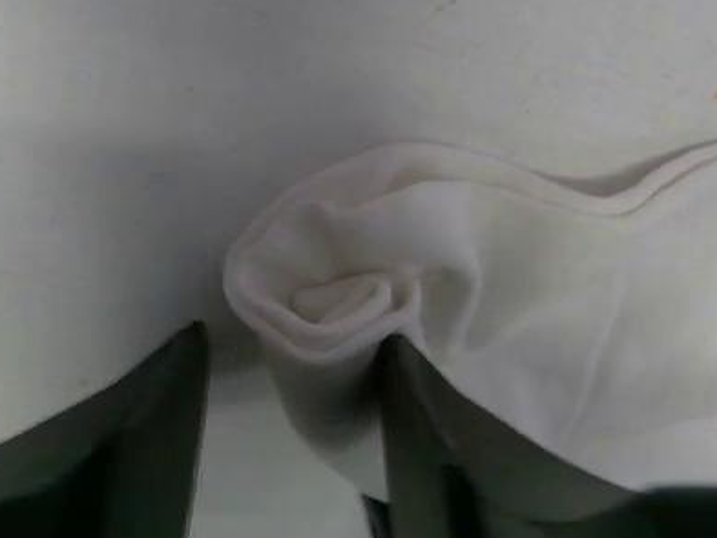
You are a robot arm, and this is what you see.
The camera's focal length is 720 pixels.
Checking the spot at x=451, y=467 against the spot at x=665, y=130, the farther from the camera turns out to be the spot at x=665, y=130.
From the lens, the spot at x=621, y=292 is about 18.4 centimetres away.
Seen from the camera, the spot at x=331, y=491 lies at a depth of 19.3 centimetres.
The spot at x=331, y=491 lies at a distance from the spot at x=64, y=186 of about 11.1 centimetres.
